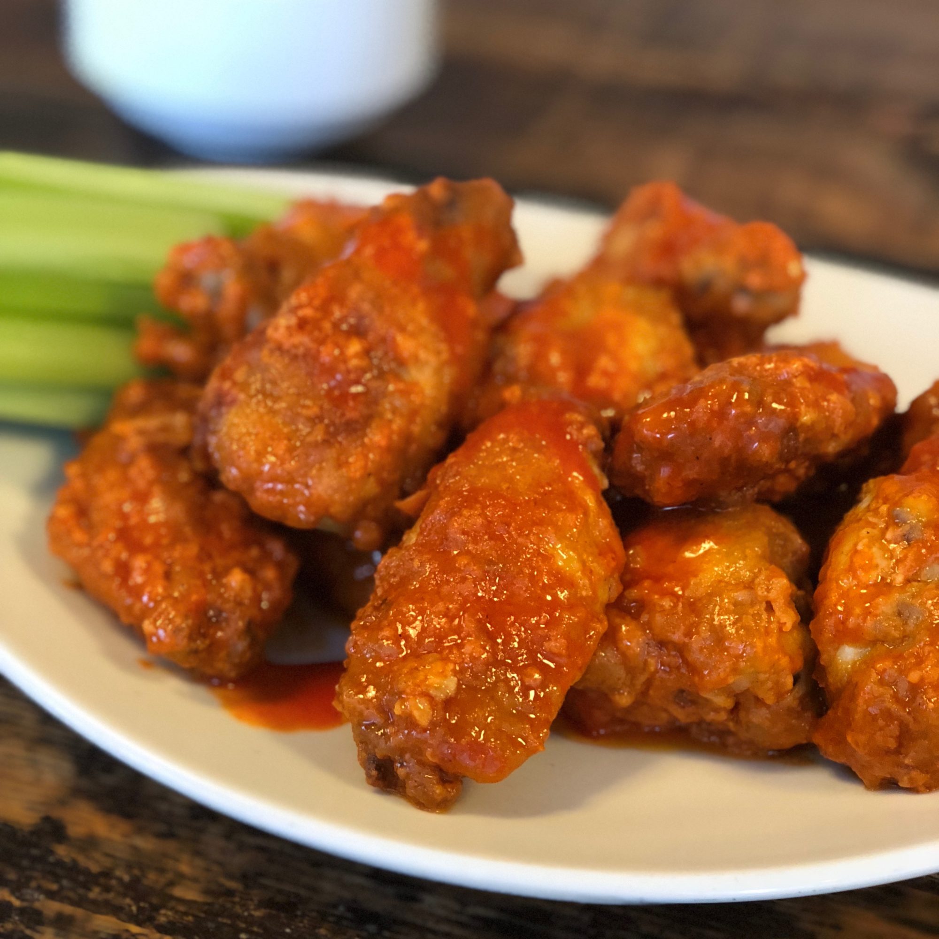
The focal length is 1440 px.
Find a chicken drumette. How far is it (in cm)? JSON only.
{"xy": [363, 365], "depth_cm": 29.8}
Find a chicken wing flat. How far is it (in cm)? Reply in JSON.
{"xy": [483, 608], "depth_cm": 26.0}
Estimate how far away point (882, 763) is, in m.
0.261
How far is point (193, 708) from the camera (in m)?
0.285
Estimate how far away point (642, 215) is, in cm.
36.8
